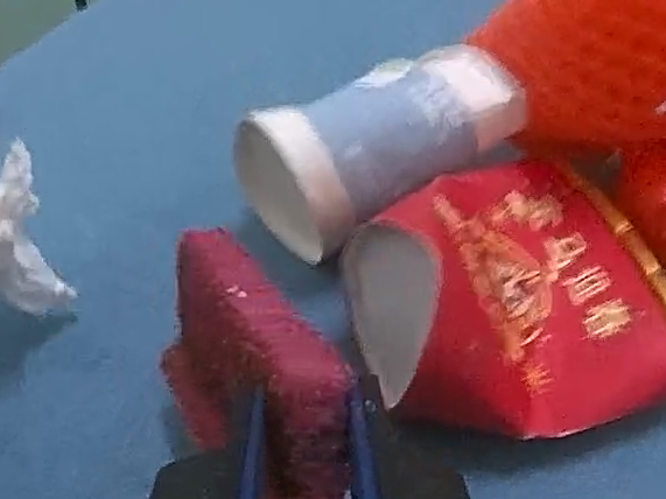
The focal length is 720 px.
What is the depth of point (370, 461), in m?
0.095
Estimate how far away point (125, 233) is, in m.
0.268
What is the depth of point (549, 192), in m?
0.209
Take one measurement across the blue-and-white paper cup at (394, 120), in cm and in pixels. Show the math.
True span ≈ 9.4 cm
Edge pixels: (252, 209), (492, 60)
Span in pixels = √((492 - 252)² + (209 - 60)²) = 282 px
